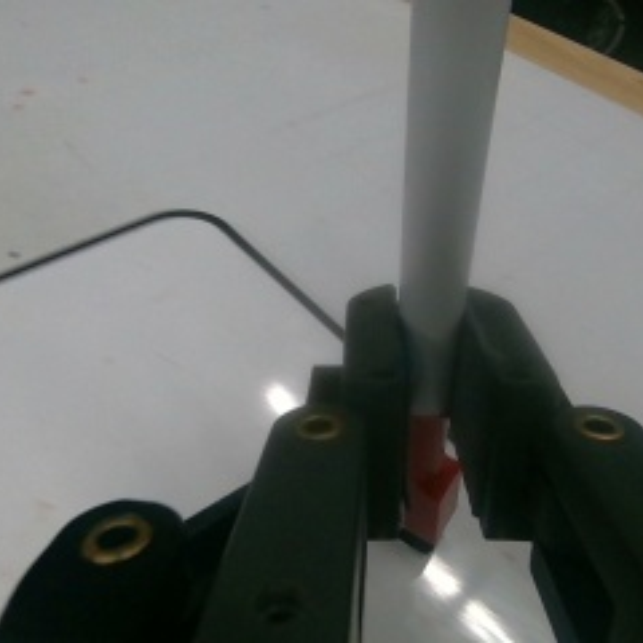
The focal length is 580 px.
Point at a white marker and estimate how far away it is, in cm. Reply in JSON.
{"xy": [459, 33], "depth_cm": 6.4}
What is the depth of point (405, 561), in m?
0.128
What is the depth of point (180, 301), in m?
0.175
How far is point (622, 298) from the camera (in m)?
0.201
